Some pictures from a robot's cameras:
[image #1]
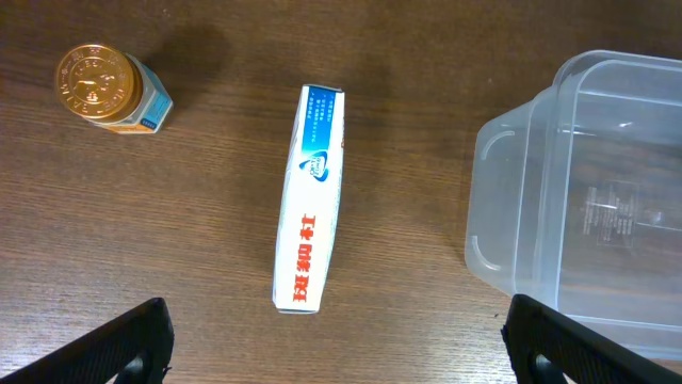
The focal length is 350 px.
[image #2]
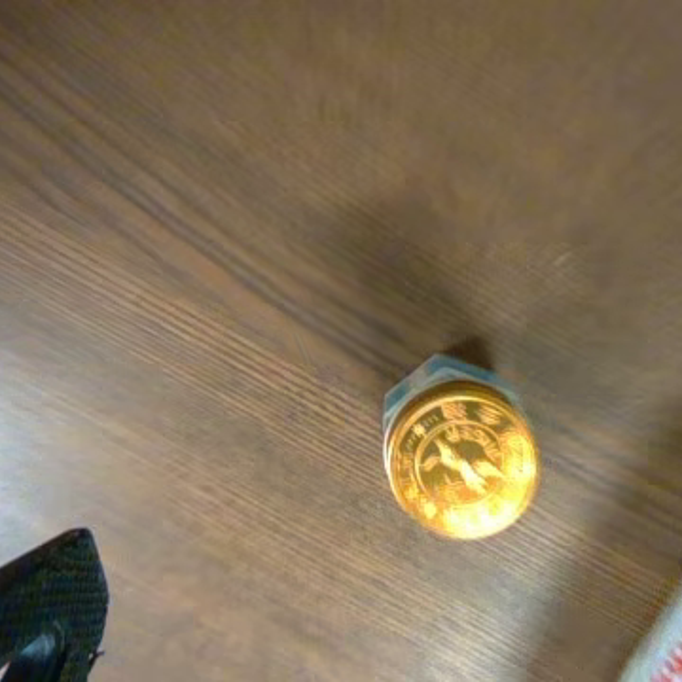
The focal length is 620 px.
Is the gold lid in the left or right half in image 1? left
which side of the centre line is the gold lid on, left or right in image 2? right
